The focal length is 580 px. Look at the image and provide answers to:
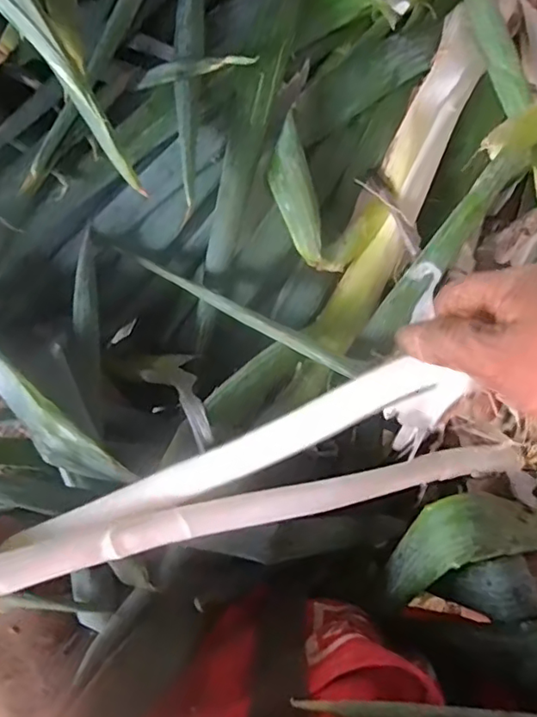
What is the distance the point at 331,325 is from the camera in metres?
0.43

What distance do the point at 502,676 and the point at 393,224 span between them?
323 mm

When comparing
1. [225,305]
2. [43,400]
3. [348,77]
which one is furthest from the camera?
[348,77]

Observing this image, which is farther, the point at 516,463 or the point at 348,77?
the point at 348,77

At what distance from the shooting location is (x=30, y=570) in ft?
0.94

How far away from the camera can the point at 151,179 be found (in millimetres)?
448

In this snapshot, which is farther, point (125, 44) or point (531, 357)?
point (125, 44)

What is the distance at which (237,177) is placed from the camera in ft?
1.46

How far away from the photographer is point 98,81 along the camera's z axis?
1.388ft

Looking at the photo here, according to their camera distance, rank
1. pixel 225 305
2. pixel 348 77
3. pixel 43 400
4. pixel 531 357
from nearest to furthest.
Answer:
pixel 531 357, pixel 43 400, pixel 225 305, pixel 348 77

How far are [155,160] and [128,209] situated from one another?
43 millimetres

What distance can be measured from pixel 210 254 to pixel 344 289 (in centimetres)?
10.8

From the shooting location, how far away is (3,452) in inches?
14.92

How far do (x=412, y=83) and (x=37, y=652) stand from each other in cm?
51.2

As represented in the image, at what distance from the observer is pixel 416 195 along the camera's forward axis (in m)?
0.47

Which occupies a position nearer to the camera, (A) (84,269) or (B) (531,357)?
(B) (531,357)

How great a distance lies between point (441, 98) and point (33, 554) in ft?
1.45

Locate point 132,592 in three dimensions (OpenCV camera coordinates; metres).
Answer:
(-0.088, 0.151, 0.376)

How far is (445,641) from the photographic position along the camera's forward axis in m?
0.38

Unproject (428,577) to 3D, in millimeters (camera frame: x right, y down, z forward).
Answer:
(96, 131, 344)

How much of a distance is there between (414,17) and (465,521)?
0.43 meters

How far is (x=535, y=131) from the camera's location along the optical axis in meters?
0.44

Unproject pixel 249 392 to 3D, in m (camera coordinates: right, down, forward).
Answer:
(-0.013, 0.023, 0.393)
